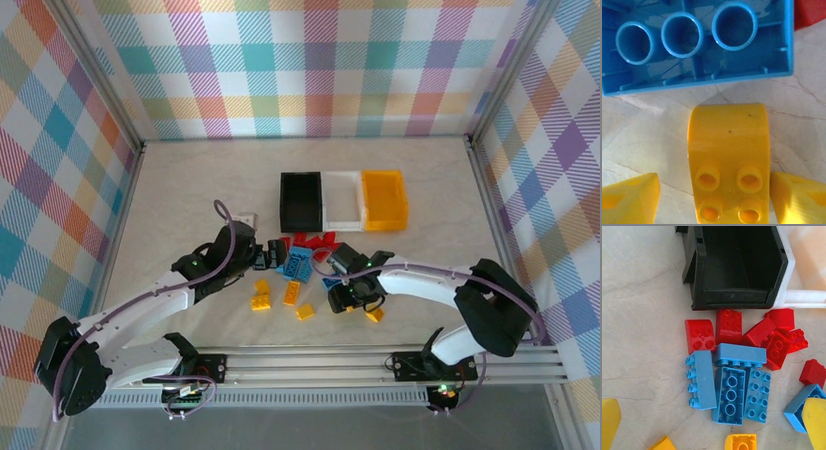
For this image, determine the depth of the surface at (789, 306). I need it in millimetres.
The image puts the surface at (789, 306) at a depth of 279 millimetres.

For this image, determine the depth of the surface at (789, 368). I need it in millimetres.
The image puts the surface at (789, 368) at a depth of 284 millimetres.

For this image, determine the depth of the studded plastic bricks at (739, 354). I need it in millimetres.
The image puts the studded plastic bricks at (739, 354) at a depth of 224 millimetres.

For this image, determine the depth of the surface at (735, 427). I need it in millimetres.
The image puts the surface at (735, 427) at a depth of 228 millimetres.

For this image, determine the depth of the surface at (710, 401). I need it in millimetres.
The image puts the surface at (710, 401) at a depth of 195 millimetres.

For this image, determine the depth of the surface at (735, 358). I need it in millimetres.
The image puts the surface at (735, 358) at a depth of 221 millimetres.

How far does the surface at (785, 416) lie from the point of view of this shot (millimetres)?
From where the picture was taken, the surface at (785, 416) is about 257 millimetres away.

